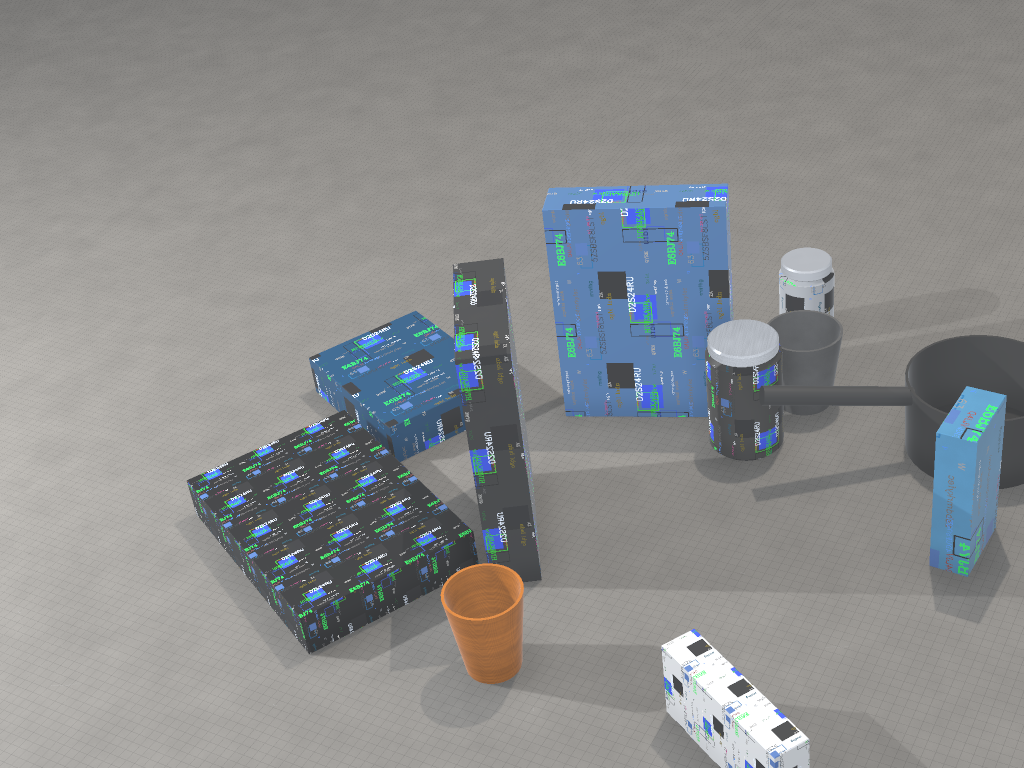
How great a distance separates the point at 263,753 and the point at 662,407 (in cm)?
65.4

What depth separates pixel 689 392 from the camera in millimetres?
1838

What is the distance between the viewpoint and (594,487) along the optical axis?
1768mm

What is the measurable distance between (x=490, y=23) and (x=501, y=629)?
180.2 centimetres

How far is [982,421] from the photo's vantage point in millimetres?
1503

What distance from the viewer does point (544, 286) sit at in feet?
7.068

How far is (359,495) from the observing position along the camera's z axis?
172.0 centimetres

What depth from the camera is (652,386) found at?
1842 mm

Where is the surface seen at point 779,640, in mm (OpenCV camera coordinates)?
(268, 257, 1532)

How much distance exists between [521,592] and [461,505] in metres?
0.295

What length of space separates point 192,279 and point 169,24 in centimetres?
113.0

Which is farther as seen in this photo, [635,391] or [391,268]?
[391,268]

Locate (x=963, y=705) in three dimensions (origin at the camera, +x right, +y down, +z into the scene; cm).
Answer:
(42.4, 30.2, 143.5)

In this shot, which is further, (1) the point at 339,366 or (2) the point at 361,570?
(1) the point at 339,366

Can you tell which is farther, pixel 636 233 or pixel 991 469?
pixel 636 233

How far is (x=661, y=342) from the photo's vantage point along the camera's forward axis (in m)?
1.803

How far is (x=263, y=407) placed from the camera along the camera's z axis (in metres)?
1.983
